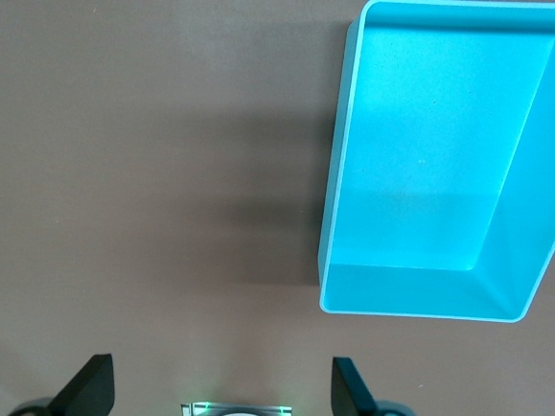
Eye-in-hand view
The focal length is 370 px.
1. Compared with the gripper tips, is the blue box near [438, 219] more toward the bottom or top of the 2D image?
Top.
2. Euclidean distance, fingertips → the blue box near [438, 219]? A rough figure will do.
418 mm.
